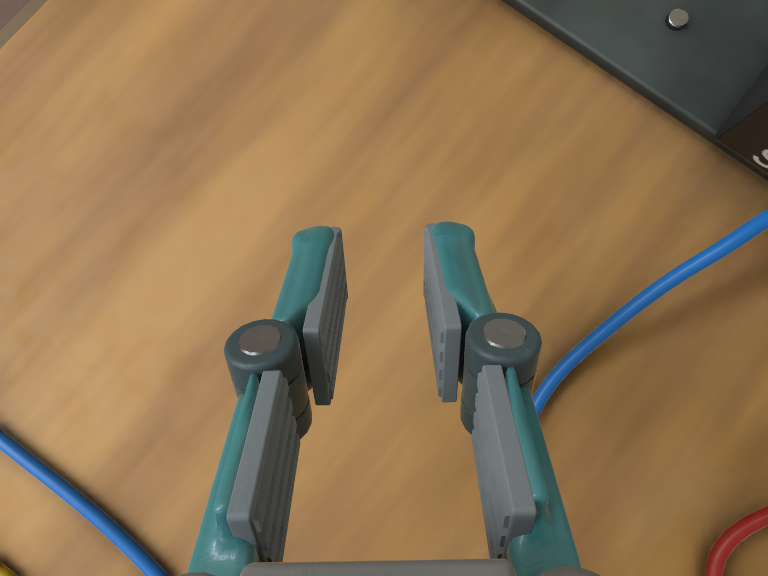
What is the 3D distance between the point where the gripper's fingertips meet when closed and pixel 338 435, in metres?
0.111

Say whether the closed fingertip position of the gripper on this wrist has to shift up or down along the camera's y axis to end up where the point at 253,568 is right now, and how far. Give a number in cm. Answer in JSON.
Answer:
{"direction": "down", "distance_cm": 3.2}

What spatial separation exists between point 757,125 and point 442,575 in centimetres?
23.4

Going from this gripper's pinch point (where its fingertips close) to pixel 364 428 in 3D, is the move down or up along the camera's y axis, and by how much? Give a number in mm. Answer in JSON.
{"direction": "down", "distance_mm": 61}

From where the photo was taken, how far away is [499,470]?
8.1cm

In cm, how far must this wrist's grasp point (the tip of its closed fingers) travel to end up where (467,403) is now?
4.0

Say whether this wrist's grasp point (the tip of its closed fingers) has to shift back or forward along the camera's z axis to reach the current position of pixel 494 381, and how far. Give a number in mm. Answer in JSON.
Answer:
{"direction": "back", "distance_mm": 43}

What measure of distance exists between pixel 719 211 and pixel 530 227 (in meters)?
0.087

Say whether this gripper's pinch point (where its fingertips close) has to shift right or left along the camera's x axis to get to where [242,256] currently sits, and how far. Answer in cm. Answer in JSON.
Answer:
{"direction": "left", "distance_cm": 6.6}

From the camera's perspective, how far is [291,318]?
0.362ft

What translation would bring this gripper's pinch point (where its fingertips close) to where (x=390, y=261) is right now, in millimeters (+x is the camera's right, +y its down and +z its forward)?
(3, -13, 100)

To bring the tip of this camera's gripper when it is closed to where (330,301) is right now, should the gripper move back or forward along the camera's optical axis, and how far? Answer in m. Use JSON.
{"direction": "back", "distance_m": 0.018}

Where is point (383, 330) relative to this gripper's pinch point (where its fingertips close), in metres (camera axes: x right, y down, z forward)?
(0.000, 0.018, 0.095)

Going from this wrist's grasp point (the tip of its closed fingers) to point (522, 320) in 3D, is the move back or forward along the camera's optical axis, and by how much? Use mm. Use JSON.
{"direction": "back", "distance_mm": 32}

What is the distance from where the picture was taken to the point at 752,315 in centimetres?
22.8

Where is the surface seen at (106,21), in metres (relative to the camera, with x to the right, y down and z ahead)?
(-0.141, -0.135, 0.260)

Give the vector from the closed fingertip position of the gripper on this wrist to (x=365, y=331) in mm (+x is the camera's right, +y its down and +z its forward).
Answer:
(-8, 19, 95)

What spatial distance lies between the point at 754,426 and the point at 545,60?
0.628ft

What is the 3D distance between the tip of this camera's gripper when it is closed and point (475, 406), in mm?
45

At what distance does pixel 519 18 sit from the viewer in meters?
0.254
